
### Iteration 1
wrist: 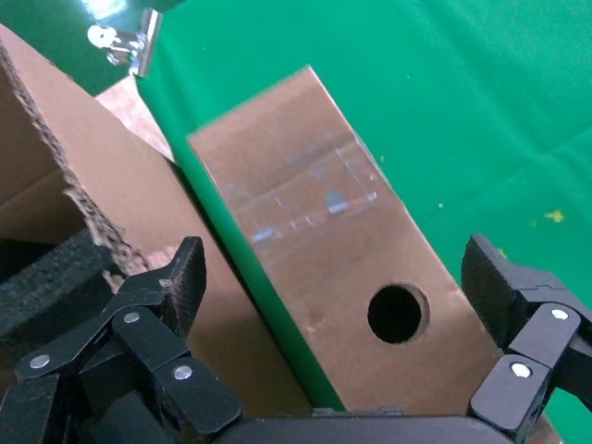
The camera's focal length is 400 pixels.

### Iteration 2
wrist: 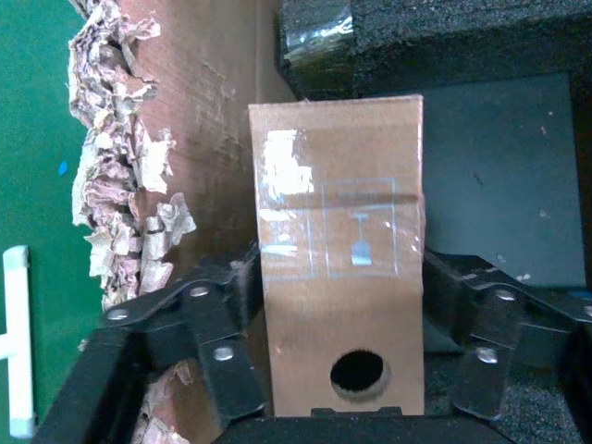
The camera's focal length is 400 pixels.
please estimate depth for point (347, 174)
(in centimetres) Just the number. 13
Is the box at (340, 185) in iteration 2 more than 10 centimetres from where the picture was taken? yes
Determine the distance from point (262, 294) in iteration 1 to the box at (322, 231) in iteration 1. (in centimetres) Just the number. 25
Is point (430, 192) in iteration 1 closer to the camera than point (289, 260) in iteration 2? no
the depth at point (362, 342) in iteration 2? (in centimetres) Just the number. 14
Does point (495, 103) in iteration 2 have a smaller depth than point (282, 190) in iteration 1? no
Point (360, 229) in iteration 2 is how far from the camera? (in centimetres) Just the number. 14
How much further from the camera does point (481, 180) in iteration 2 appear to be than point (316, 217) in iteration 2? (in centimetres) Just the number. 18
